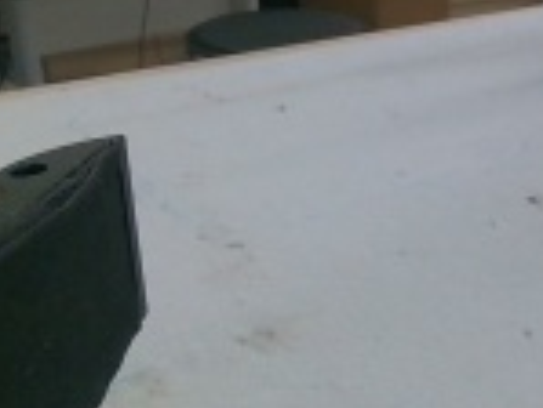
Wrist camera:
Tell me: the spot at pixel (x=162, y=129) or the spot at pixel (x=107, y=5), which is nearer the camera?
The spot at pixel (x=162, y=129)

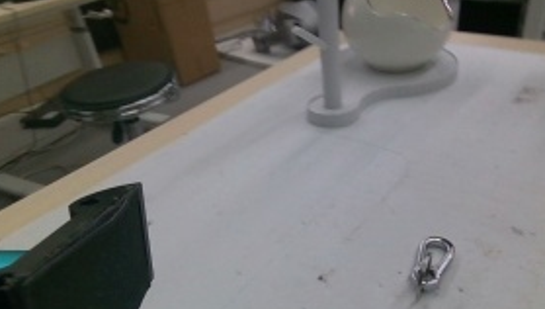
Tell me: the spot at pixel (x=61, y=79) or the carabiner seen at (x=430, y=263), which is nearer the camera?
The carabiner seen at (x=430, y=263)

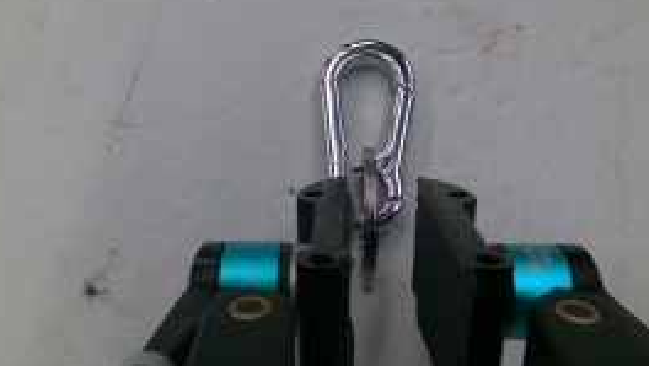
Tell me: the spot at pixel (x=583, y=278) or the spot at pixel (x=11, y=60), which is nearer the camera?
The spot at pixel (x=583, y=278)

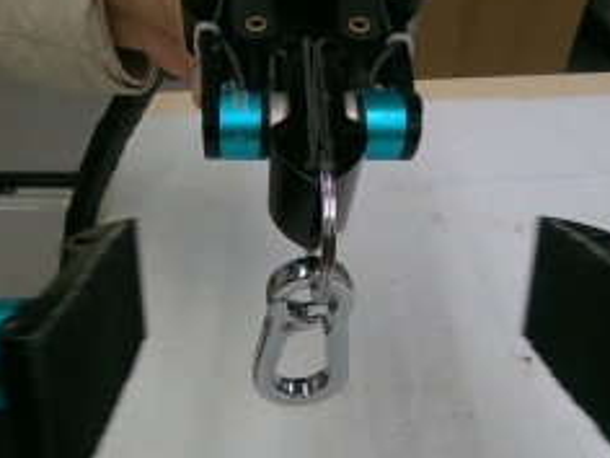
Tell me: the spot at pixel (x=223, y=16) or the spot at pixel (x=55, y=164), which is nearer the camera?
The spot at pixel (x=223, y=16)

